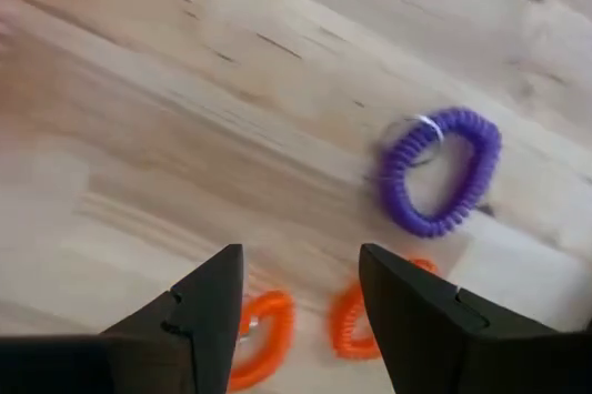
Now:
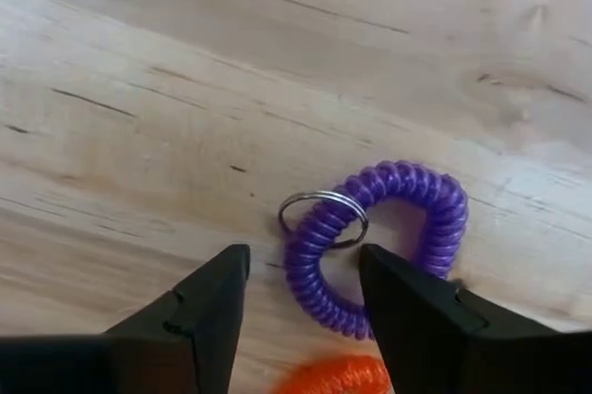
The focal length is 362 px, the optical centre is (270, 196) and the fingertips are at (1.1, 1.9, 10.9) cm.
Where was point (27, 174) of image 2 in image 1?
[222, 90]
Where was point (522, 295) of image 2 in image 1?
[527, 223]
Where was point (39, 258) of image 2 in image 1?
[209, 154]
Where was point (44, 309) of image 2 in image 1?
[200, 197]
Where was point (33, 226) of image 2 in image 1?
[214, 129]
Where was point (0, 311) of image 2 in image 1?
[166, 196]
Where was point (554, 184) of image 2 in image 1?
[553, 143]
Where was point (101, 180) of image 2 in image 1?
[268, 99]
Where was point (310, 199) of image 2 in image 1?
[400, 129]
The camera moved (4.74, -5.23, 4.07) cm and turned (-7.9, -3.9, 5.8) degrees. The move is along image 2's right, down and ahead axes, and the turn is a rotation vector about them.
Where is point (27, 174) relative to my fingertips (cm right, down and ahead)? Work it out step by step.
Same point in image 1: (222, 90)
Lens distortion: small
Without the rotation = (222, 90) rotated by (7.9, 3.9, -5.8) degrees = (232, 39)
Shift in x = 232 - 27 = 205 px
Pixels from centre = 232 - 270 = -38 px
Depth = (focal length · move right - pixels from centre · move ahead) / shift = (362 · 4.74 - (-38) · 4.07) / 205 = (1715.88 - (-154.66)) / 205 = 1870.54 / 205 = 9.1 cm
Right of the camera = (x - centre x) · depth / focal length = (27 - 270) · 9.1 / 362 = -6.1 cm
Down from the camera = (y - centre y) · depth / focal length = (174 - 196) · 9.1 / 362 = -0.6 cm
From the fingertips = (right, down, depth) - fingertips = (-6.1, -0.6, 9.1) - (1.1, 1.9, 10.9) = (-7.2, -2.5, -1.8) cm
Would the fingertips close on that exact spot? no
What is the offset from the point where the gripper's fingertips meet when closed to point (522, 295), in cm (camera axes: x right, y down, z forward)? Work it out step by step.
Same point in image 1: (527, 223)
Lens distortion: small
Without the rotation = (527, 223) rotated by (7.9, 3.9, -5.8) degrees = (566, 144)
Shift in y = 144 - 295 = -151 px
Pixels from centre = 144 - 196 = -52 px
Depth = (focal length · move down - pixels from centre · move ahead) / shift = (362 · (-5.23) - (-52) · 4.07) / (-151) = (-1893.26 - (-211.64)) / (-151) = -1681.62 / (-151) = 11.1 cm
Right of the camera = (x - centre x) · depth / focal length = (522 - 270) · 11.1 / 362 = 7.7 cm
Down from the camera = (y - centre y) · depth / focal length = (295 - 196) · 11.1 / 362 = 3.0 cm
From the fingertips = (right, down, depth) - fingertips = (7.7, 3.0, 11.1) - (1.1, 1.9, 10.9) = (6.6, 1.1, 0.2) cm
Would the fingertips close on that exact spot? no
